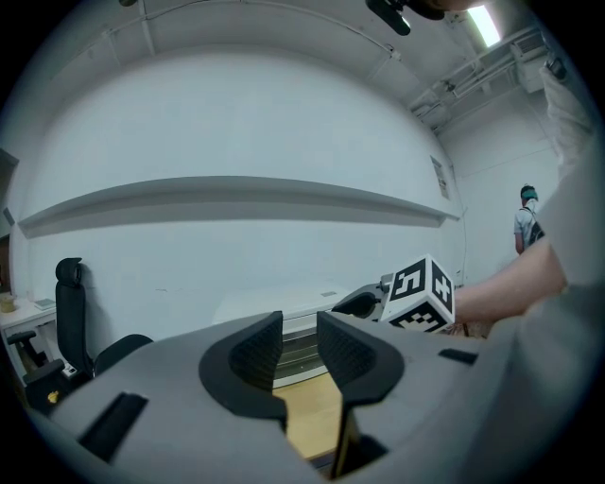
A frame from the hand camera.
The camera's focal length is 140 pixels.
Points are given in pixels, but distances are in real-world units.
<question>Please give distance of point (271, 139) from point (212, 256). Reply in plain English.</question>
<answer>Around 66.6 centimeters.</answer>
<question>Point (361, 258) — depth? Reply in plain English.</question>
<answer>Point (361, 258) sits about 94.6 centimeters away.</answer>
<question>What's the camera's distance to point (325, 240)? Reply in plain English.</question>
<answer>Depth: 86.1 centimeters.</answer>
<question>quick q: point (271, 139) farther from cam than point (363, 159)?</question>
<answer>No</answer>
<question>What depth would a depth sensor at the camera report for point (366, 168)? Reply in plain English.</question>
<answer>Somewhere near 82.1 centimeters.</answer>
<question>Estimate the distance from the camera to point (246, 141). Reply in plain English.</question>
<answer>Close to 58.3 centimeters.</answer>
